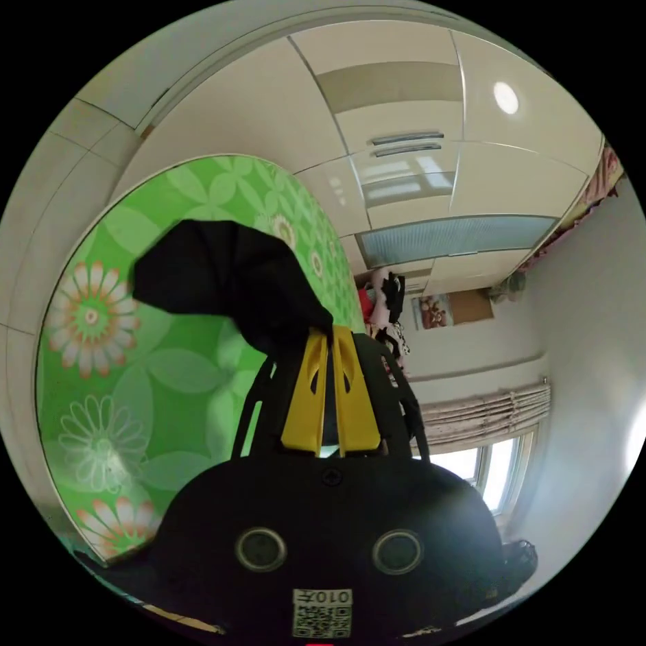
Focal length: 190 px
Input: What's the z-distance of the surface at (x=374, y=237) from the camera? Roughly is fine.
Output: 1.2 meters
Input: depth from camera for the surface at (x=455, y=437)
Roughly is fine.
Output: 1.9 meters
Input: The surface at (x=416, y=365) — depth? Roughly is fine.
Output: 2.5 meters
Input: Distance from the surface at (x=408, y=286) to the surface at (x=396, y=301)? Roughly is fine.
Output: 0.6 meters
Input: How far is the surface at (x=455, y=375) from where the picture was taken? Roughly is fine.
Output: 2.3 meters
